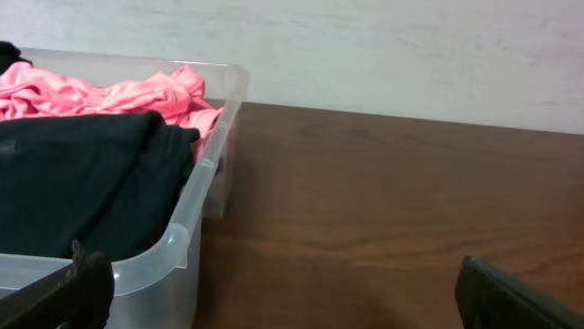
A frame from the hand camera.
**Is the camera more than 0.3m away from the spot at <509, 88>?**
Yep

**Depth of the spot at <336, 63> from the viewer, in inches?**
It's 22.8in away.

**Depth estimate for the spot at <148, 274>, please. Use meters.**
It's 0.139m away.

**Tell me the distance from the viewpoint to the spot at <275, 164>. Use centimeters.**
The spot at <275, 164> sits about 45.8cm away.

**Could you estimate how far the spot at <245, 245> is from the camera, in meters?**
Somewhere near 0.333m.

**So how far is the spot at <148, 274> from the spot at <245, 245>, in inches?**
Best guess: 7.7in.

